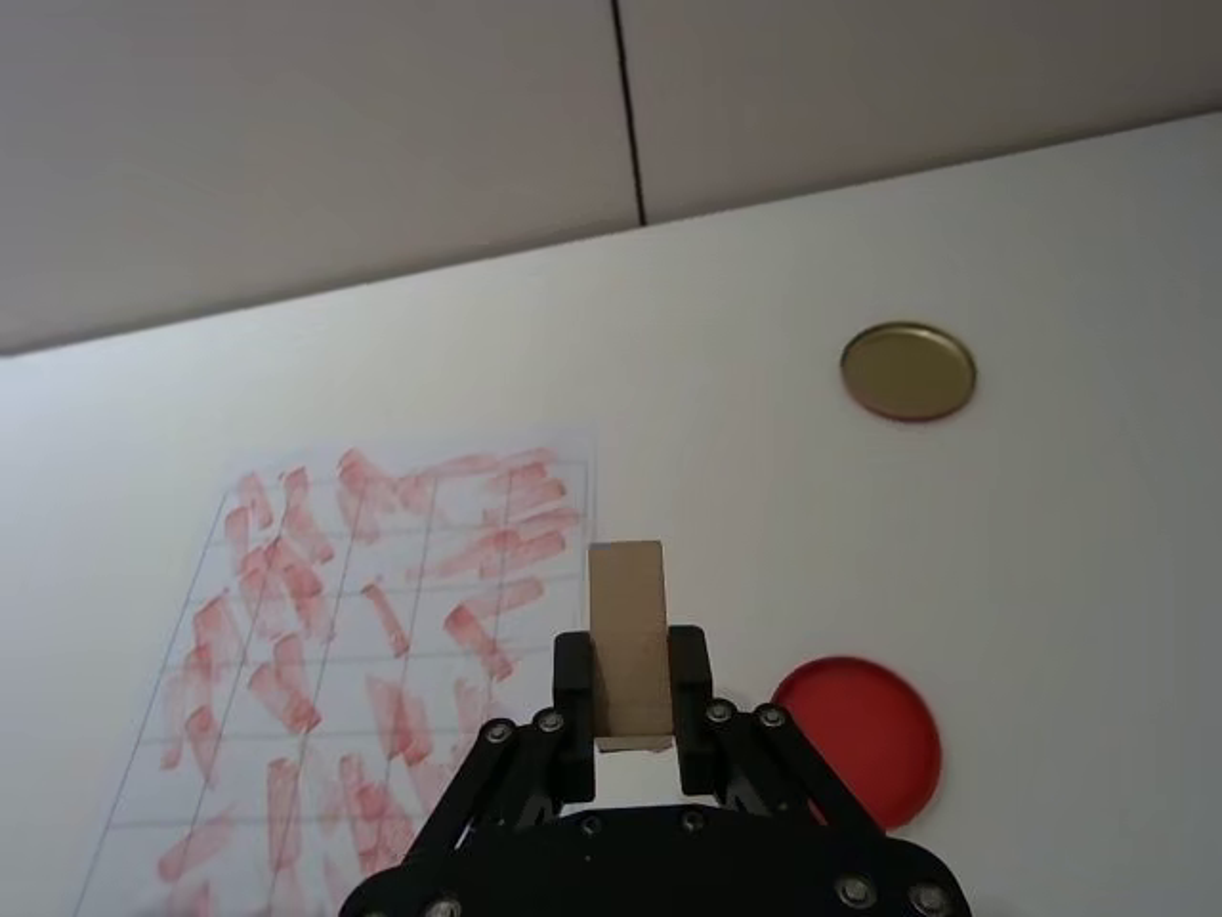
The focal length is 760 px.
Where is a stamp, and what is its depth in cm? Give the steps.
Pixel: (629, 619)
Edges: (625, 541), (634, 747)
Span in pixels = sqrt((634 - 625)^2 + (747 - 541)^2) = 206 px
Physical span ≈ 4.2 cm
Depth = focal length * physical span / span in pixels = 760 * 4.2 / 206 = 15.5 cm
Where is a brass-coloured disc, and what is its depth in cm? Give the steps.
Pixel: (907, 369)
Edges: (841, 371), (976, 371)
Span in pixels = 976 - 841 = 135 px
Physical span ≈ 6.6 cm
Depth = focal length * physical span / span in pixels = 760 * 6.6 / 135 = 37.2 cm
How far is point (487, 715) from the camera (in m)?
0.311
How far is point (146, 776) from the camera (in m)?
0.315
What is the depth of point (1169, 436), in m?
0.344
